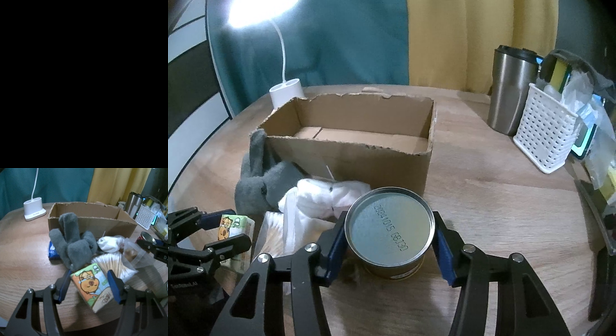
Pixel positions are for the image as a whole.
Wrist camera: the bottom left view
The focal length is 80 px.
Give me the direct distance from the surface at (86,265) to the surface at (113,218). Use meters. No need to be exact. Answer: 0.26 m.
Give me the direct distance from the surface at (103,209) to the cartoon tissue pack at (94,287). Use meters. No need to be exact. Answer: 0.27 m.
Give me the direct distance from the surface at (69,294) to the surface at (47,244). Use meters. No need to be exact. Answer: 0.14 m.
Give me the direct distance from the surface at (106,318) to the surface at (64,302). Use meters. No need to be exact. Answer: 0.08 m.
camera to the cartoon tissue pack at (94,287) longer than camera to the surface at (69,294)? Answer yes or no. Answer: No.
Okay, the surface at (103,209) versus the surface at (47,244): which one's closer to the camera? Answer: The surface at (47,244).
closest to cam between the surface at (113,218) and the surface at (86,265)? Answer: The surface at (86,265).
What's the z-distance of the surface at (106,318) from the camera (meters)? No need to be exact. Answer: 0.10 m.
